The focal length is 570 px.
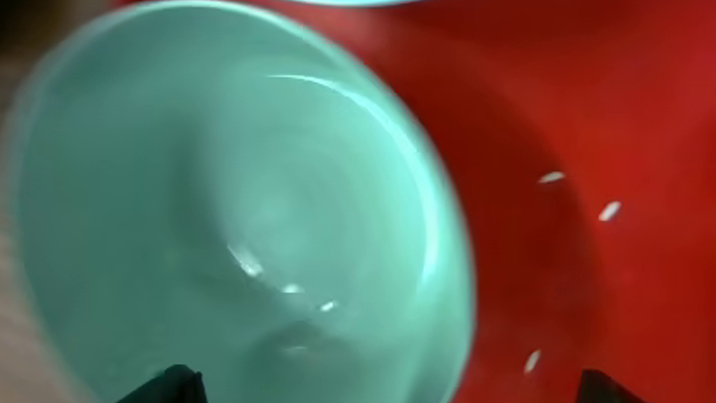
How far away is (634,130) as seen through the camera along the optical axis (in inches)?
5.32

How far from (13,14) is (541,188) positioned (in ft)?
0.590

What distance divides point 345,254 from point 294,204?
21mm

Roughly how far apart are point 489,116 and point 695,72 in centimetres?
4.9

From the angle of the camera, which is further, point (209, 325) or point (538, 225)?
point (209, 325)

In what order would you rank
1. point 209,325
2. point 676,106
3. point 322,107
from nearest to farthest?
point 676,106
point 322,107
point 209,325

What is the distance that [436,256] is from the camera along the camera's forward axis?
15.7 cm

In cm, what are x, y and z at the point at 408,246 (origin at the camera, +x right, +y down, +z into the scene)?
(1.5, 1.3, 16.2)

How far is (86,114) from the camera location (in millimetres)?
143

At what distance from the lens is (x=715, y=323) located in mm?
140

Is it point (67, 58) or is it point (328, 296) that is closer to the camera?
point (67, 58)

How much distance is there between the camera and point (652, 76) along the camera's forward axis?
13.1cm

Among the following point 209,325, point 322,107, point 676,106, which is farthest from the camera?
point 209,325

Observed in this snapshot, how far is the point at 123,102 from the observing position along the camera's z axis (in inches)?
5.80

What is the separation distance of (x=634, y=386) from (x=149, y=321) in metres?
0.140

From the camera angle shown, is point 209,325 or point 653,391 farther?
point 209,325

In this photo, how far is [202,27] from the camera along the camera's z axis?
13.6cm

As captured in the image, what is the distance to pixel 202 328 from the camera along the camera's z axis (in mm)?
178

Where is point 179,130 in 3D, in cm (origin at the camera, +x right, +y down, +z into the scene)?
(-5.1, -2.0, 16.3)

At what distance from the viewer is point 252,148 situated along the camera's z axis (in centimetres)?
17.0

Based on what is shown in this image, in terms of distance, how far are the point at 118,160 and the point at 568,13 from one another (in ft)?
0.401

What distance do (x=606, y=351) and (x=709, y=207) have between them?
0.047 meters

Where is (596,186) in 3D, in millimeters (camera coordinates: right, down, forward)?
(61, -4, 142)
